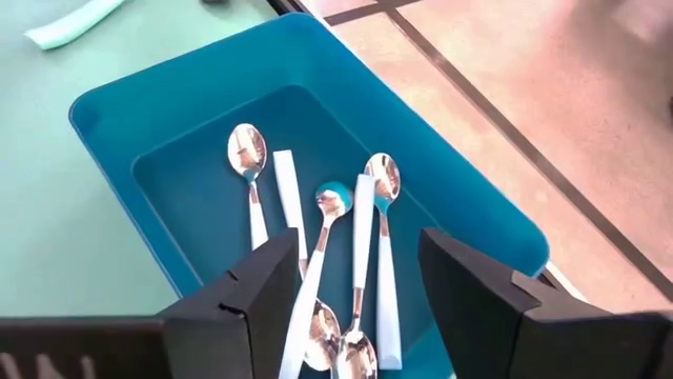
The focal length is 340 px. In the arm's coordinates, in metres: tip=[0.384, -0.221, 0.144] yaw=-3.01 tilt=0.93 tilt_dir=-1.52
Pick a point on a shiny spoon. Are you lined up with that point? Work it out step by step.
Shiny spoon: pixel (246, 146)
Going straight down, the gripper lands at: (329, 324)
Error right in the image ≈ -0.069 m
Error up in the image ≈ 0.128 m
Image right, in the arm's axes = (cos(yaw), sin(yaw)) = (cos(-3.01), sin(-3.01)) = (-0.991, -0.131)
Image up, in the arm's axes = (-sin(yaw), cos(yaw)) = (0.131, -0.991)
Move = error right * image right + error up * image up = -0.069 * (-0.991, -0.131) + 0.128 * (0.131, -0.991) = (0.085, -0.118) m
New position = tip + move = (0.384, -0.221) + (0.085, -0.118) = (0.469, -0.339) m
Distance to move = sqrt(0.085^2 + (-0.118)^2) = 0.145 m
Lined up (within 0.02 m)? 0.145 >= 0.02, so no
